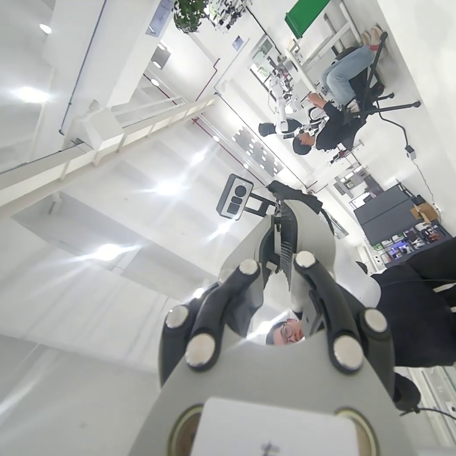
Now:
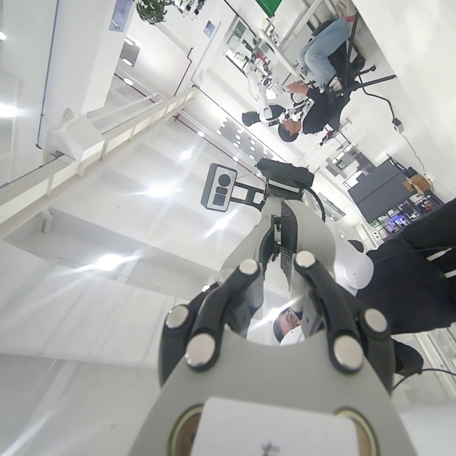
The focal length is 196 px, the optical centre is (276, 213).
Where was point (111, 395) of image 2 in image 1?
[87, 390]
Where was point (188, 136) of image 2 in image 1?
[204, 139]
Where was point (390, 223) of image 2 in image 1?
[393, 248]
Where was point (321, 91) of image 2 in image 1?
[339, 110]
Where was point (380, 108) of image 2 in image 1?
[394, 134]
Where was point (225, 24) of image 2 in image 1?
[253, 40]
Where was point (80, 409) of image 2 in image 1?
[55, 400]
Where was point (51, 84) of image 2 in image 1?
[83, 76]
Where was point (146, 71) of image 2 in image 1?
[173, 75]
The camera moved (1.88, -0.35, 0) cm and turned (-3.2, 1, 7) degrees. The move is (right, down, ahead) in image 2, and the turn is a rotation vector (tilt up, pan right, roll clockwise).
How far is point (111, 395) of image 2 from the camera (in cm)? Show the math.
In image 1: (87, 390)
Lens distortion: small
Without the rotation = (87, 390) rotated by (3.2, -1, -7) degrees = (112, 394)
Disparity in x = 112 − 111 = 1 px, too small to triangulate
Depth by eye ≈ 339.6 cm
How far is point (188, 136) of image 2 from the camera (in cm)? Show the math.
In image 1: (204, 139)
Lens distortion: small
Without the rotation = (204, 139) rotated by (3.2, -1, -7) degrees = (189, 136)
Disparity in x = 189 − 188 = 1 px, too small to triangulate
Depth by eye ≈ 704.9 cm
